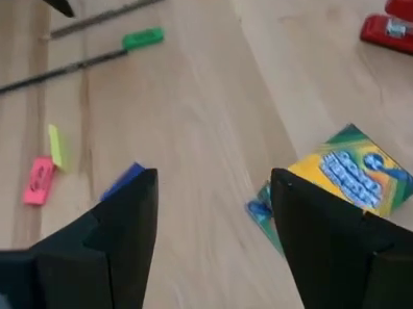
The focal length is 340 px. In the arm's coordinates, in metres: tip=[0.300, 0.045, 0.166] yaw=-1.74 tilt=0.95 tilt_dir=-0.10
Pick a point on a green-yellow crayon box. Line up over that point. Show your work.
Green-yellow crayon box: pixel (357, 179)
Going straight down, the gripper lands at: (219, 277)
Offset right in the image ≈ 0.113 m
Offset up in the image ≈ 0.066 m
Image right, in the arm's axes = (cos(yaw), sin(yaw)) = (cos(-1.74), sin(-1.74)) = (-0.168, -0.986)
Image up, in the arm's axes = (-sin(yaw), cos(yaw)) = (0.986, -0.168)
Move = offset right × image right + offset up × image up = 0.113 × (-0.168, -0.986) + 0.066 × (0.986, -0.168) = (0.046, -0.123) m
Goal = tip + move = (0.300, 0.045) + (0.046, -0.123) = (0.346, -0.078) m
Length of the move = √(0.046² + (-0.123)²) = 0.131 m
Already lined up (within 0.02 m)? 0.131 ≥ 0.02, so no
